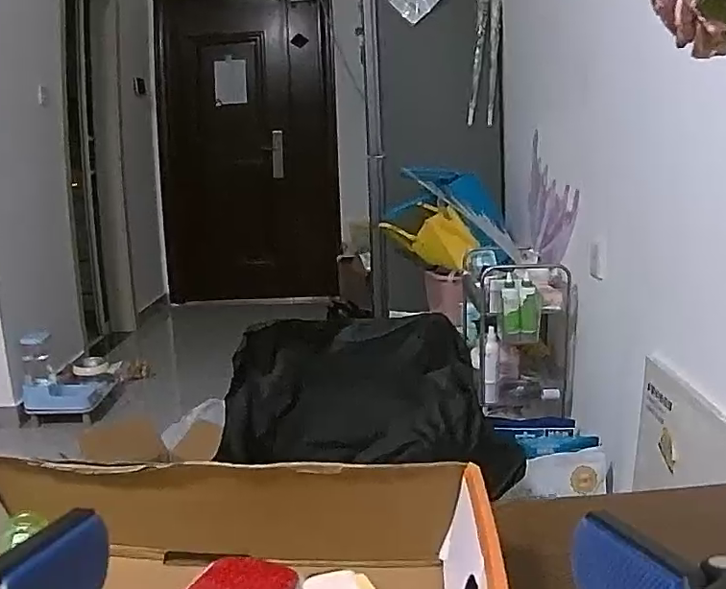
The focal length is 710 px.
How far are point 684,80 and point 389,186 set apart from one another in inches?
70.06

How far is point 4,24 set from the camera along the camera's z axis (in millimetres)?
2474

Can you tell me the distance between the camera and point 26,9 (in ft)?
8.736

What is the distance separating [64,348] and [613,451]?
2.495 metres

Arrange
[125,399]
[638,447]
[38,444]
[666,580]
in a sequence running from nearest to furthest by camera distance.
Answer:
[666,580], [638,447], [38,444], [125,399]

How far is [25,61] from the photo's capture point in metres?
2.697

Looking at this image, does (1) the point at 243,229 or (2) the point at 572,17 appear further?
(1) the point at 243,229

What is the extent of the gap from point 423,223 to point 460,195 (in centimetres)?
23.9

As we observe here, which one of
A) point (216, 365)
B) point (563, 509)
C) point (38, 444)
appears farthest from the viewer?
point (216, 365)

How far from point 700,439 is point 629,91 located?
752 mm

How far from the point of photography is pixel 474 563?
32.0 centimetres

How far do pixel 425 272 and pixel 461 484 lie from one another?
7.579ft

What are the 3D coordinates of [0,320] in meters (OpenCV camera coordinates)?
(-1.378, 0.082, 2.482)

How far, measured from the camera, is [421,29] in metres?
2.749

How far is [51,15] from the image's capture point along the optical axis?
115.86 inches

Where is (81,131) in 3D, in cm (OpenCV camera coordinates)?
(-145.0, -86.3, 345.1)

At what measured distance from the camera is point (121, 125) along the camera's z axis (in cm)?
387.8

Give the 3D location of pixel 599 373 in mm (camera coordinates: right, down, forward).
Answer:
(583, 189, 1690)

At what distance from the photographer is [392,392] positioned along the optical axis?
4.666 feet

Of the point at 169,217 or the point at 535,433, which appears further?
the point at 169,217

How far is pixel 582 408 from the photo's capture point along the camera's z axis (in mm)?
1822

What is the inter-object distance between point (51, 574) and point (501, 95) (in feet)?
9.486
